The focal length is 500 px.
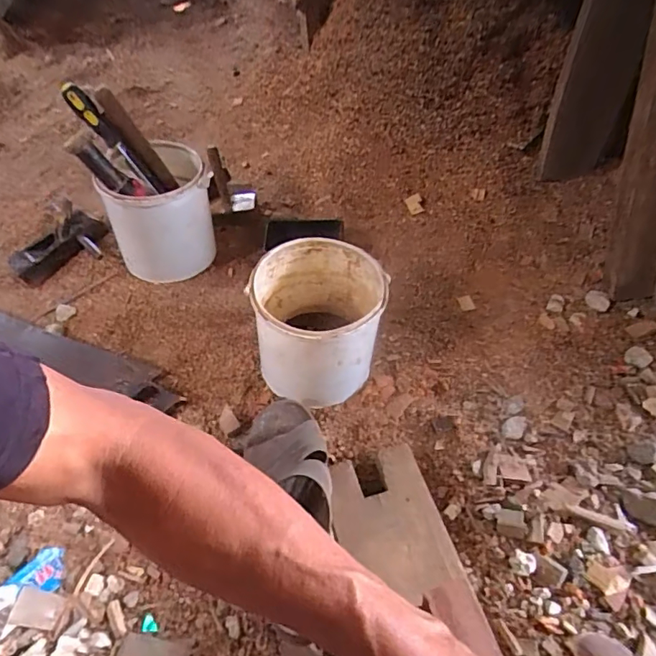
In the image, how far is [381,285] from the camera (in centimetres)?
72.0

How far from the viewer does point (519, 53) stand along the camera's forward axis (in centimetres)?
108.7

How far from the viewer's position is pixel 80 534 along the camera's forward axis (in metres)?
0.68

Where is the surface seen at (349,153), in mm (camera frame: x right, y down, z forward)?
(47, -381, 1092)

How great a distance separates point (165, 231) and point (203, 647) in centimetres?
59.4

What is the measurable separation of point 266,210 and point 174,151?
0.25 metres

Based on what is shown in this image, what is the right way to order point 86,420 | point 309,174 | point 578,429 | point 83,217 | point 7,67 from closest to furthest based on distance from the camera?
point 86,420
point 578,429
point 83,217
point 309,174
point 7,67

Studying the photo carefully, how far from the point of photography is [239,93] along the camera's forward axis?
1.36 meters

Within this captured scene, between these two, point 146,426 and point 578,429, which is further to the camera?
point 578,429

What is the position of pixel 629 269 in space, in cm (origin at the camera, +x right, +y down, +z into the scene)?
(49.9, -9.8, 84.5)

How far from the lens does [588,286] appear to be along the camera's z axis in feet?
2.91

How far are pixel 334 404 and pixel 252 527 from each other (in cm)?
47.3

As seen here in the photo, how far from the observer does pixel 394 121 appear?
1090 mm

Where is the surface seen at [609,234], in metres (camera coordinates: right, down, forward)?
(0.534, -0.178, 0.965)

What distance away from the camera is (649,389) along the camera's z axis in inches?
29.78

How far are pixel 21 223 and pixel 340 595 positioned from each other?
1077 millimetres

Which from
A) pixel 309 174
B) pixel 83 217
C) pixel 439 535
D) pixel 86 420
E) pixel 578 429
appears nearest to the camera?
pixel 86 420

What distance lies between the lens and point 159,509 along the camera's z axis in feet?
0.97

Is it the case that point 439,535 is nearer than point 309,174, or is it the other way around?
point 439,535

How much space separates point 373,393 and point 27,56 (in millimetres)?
1723

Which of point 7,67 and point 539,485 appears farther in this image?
point 7,67

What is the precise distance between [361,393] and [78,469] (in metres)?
0.53

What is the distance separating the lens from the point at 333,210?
1042 mm
